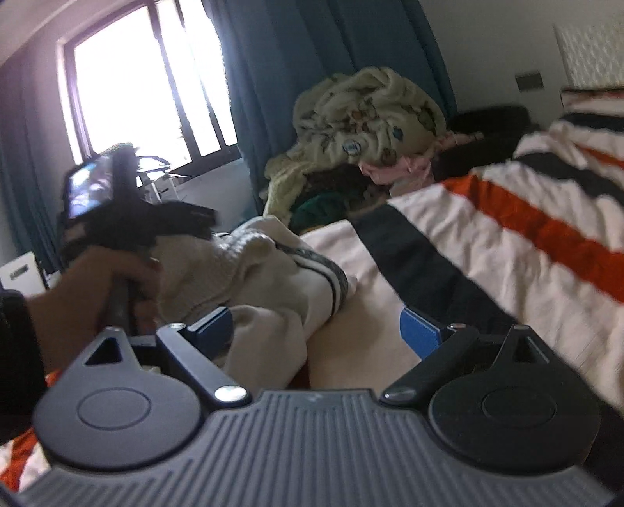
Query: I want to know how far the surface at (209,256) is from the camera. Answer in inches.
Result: 13.0 in.
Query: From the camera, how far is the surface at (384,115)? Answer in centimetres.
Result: 118.3 cm.
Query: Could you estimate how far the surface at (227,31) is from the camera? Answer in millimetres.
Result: 1267 mm.
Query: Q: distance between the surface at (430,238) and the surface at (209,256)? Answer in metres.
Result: 0.311 m.
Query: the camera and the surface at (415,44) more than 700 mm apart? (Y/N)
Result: Y.
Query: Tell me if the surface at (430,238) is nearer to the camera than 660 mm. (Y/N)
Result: Y.
